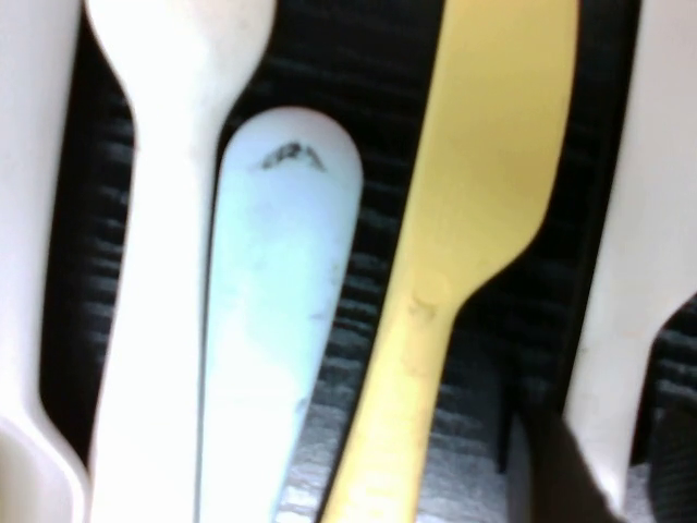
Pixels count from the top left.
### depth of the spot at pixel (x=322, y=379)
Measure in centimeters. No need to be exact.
The spot at pixel (x=322, y=379) sits about 12 centimeters away.

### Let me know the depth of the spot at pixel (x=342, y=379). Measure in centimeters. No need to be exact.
It's about 12 centimeters away.

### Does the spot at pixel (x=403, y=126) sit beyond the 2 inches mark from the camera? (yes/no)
Yes

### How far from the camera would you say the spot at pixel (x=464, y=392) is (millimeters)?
Roughly 123 millimeters.

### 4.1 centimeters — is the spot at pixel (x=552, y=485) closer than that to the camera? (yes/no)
No

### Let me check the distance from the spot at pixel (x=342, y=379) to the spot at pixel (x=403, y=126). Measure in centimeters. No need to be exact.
Around 5 centimeters.

